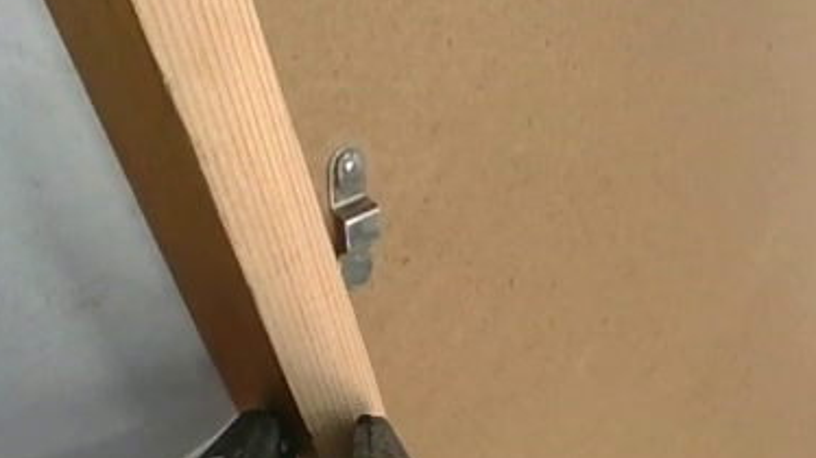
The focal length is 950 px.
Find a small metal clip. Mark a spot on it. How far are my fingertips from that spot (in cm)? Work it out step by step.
Where the fingertips would meet: pixel (315, 433), depth ≈ 14.9 cm
Small metal clip: pixel (356, 210), depth ≈ 15.1 cm
Forward = object depth - fingertip depth = 15.1 - 14.9 = 0.2 cm
Right of the fingertips ≈ 0.6 cm
Down from the fingertips ≈ -3.5 cm
Straight-line distance = √(forward² + right² + down²) = √(0.2² + 0.6² + (-3.5)²) = 3.6 cm
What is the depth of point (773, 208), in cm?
28.3
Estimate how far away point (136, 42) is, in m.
0.11
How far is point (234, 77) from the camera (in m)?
0.11
